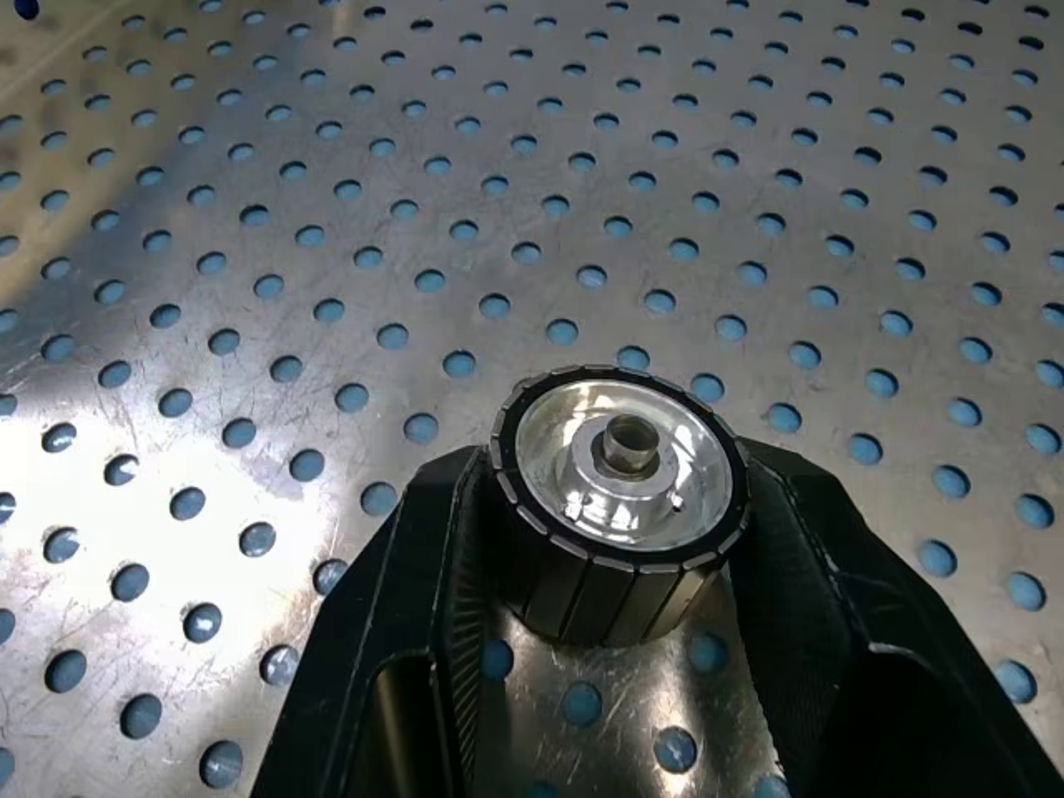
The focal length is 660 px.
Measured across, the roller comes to 0.033 m.
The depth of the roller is 0.085 m.
